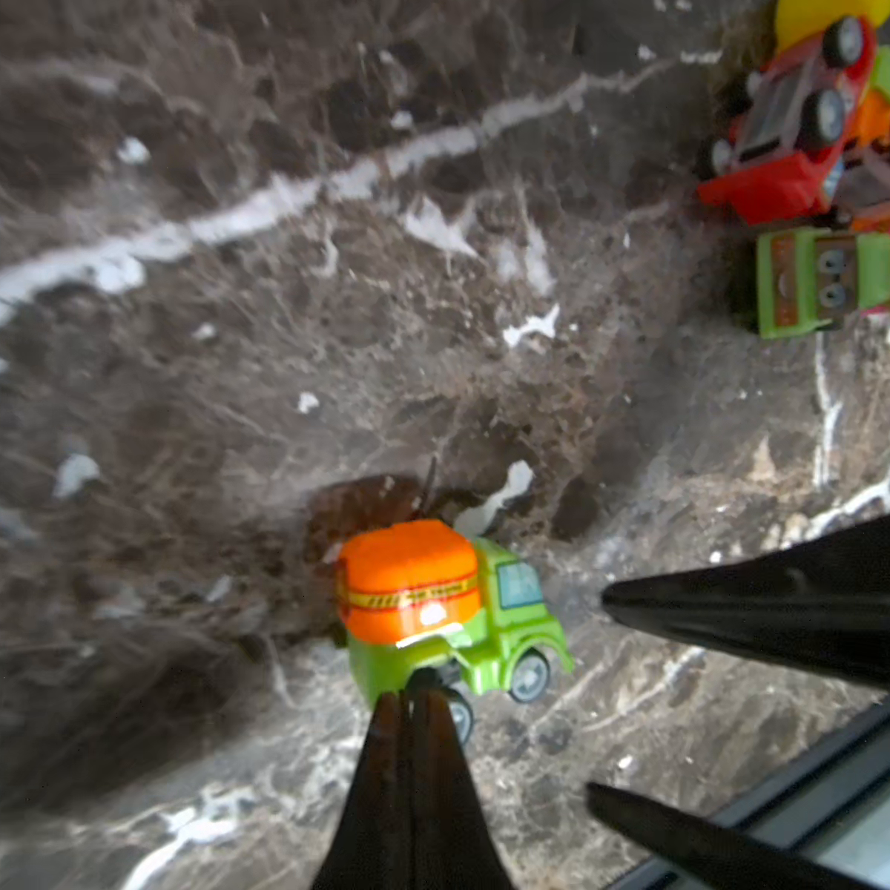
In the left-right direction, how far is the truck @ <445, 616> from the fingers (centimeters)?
0.6 cm right
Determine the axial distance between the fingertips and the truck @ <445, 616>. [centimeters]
1.2 cm
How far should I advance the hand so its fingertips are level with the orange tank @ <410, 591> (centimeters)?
1.3 cm
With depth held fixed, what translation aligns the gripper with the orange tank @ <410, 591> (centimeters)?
0.1 cm left, then 1.7 cm up
